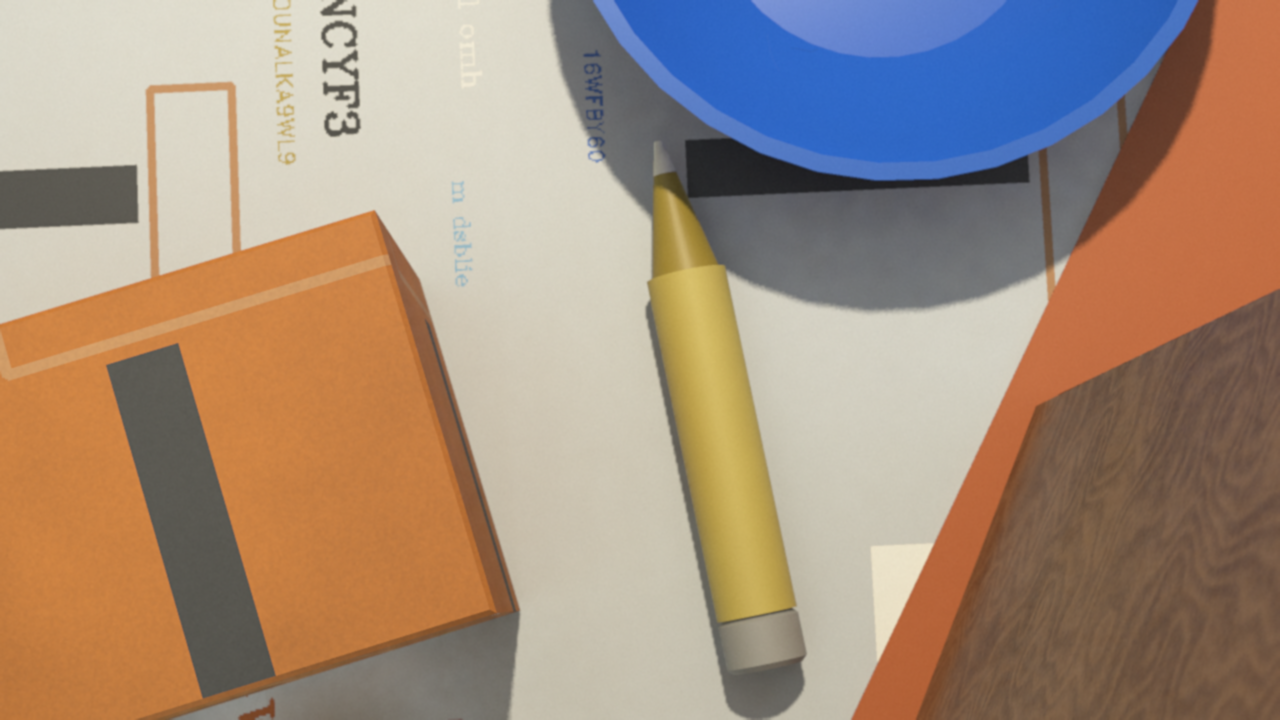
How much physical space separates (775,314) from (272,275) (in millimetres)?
114

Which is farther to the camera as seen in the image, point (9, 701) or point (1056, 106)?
point (1056, 106)

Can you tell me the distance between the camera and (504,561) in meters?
0.438

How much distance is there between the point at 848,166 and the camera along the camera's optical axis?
0.417 meters

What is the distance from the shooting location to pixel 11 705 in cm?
35.9

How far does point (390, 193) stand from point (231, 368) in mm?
92

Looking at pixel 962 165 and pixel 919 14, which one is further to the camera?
pixel 919 14

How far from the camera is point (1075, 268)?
44.7 cm

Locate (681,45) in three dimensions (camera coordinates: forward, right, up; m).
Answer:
(0.432, 0.007, 0.055)

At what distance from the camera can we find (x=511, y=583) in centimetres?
43.8

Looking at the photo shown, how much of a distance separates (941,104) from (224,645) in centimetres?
16.4

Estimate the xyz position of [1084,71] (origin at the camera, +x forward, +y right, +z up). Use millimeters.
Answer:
(429, 78, 50)

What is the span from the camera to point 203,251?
0.448 m

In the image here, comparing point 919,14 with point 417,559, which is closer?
point 417,559

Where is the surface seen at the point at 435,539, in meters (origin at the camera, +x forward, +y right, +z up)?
(0.361, -0.030, -0.026)

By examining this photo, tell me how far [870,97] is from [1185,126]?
0.195ft

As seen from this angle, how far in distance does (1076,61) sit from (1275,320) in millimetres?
165

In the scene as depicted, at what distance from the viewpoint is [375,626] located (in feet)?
1.182

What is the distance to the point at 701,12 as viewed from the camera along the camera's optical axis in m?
0.442

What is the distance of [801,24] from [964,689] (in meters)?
0.128

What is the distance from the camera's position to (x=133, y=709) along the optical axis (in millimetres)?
359

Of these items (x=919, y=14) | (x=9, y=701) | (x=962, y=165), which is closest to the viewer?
(x=9, y=701)

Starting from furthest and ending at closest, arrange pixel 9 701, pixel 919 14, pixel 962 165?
pixel 919 14
pixel 962 165
pixel 9 701
